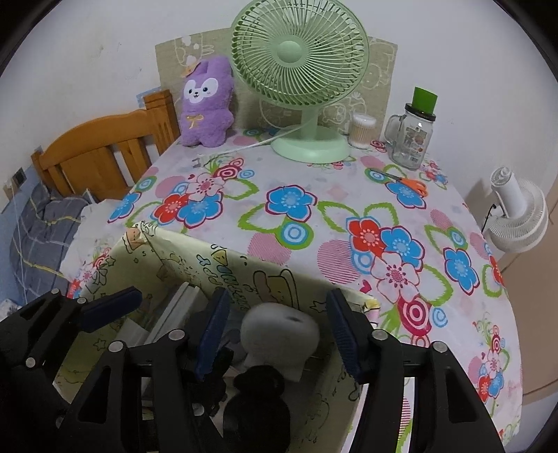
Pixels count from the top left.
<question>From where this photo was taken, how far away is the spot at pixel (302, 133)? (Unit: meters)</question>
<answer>Somewhere near 0.407 m.</answer>
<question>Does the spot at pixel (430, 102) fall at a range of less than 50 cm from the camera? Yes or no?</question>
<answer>yes</answer>
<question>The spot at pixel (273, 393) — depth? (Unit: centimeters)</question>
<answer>Approximately 12.9 cm.</answer>
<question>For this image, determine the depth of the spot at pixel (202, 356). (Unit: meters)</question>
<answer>The spot at pixel (202, 356) sits about 0.068 m away.</answer>
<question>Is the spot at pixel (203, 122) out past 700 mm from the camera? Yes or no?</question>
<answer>no</answer>
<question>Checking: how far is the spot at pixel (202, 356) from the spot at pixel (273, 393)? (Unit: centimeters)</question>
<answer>The distance is about 9.7 cm.</answer>
